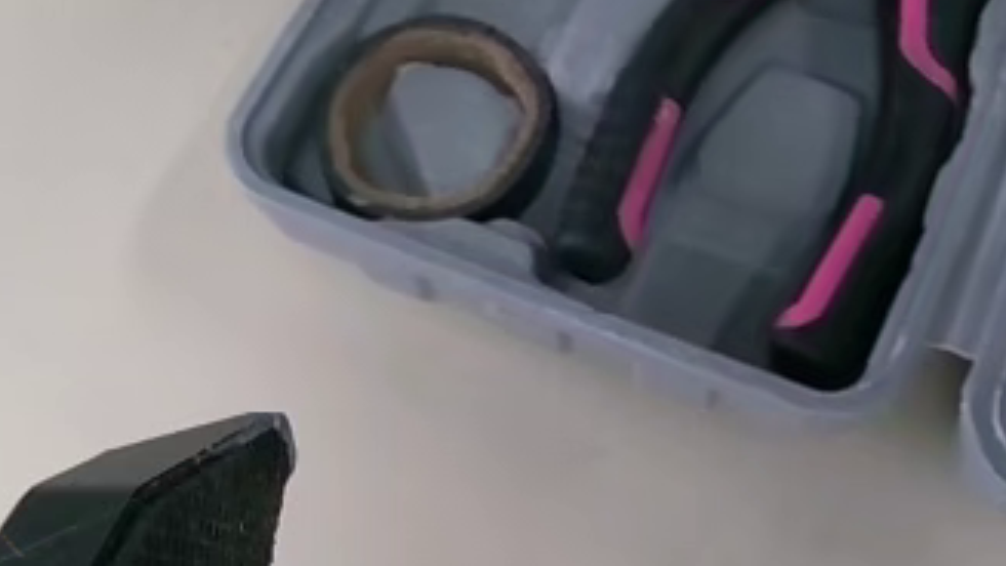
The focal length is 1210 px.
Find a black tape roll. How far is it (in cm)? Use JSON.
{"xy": [447, 41], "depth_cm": 21.8}
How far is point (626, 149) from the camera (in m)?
0.205
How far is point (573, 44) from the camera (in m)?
0.217
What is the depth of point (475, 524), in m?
0.191
